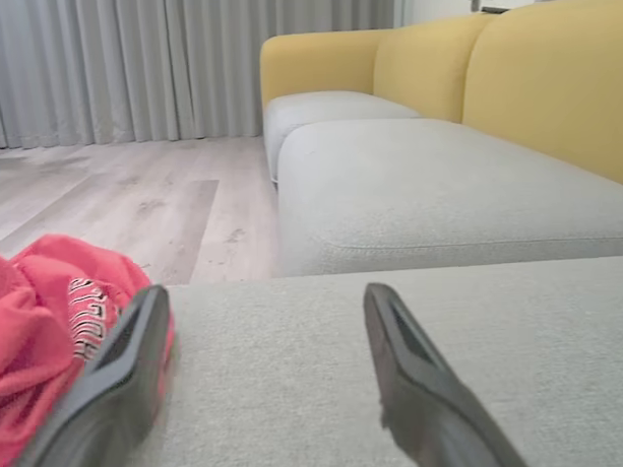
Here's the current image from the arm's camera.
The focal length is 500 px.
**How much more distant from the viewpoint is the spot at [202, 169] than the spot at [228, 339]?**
The spot at [202, 169] sits 2290 millimeters further back.

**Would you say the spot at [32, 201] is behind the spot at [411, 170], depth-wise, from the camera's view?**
yes

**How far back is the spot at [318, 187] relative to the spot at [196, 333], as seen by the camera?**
537 millimeters behind.

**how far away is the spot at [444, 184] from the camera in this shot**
Close to 814 millimeters.

